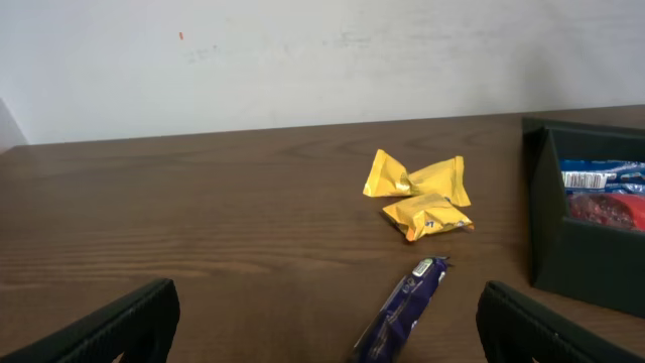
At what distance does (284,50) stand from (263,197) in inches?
10.89

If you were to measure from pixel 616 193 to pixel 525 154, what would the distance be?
0.563 feet

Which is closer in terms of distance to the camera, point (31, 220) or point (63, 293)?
point (63, 293)

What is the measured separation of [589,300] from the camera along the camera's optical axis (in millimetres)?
264

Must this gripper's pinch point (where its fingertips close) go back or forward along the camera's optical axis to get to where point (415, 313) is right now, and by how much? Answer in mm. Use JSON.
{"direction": "forward", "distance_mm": 162}

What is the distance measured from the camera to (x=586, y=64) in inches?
22.84

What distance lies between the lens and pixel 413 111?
0.620 m

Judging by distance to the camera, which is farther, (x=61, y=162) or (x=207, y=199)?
(x=61, y=162)

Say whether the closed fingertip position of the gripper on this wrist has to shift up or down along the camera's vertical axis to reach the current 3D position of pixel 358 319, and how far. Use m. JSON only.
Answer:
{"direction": "down", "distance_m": 0.080}

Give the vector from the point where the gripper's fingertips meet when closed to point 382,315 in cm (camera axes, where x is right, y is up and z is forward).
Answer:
(4.4, -6.5, 14.8)

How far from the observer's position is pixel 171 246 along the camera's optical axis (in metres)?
0.356

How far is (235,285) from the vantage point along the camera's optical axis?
0.305 metres

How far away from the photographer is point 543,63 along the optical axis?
579mm

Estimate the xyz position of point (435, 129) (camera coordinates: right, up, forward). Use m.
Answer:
(0.194, 0.092, 0.571)

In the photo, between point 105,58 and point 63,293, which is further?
point 105,58

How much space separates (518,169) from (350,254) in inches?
11.10

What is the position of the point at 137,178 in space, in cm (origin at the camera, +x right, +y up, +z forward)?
(-27.9, 0.5, 48.4)

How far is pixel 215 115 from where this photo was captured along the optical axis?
0.614 m

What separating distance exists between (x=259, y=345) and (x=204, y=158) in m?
0.349

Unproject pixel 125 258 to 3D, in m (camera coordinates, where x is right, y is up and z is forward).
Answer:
(-0.211, -0.081, 0.343)

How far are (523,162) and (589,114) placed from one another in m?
0.262

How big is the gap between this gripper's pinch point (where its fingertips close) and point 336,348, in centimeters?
18.1

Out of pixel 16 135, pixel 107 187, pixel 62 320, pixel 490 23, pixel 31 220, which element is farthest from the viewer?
pixel 16 135

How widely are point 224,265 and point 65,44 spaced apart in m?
0.508

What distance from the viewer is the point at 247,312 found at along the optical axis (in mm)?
281

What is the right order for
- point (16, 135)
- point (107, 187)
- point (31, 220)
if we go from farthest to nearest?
point (16, 135) > point (107, 187) > point (31, 220)

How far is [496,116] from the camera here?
0.609 m
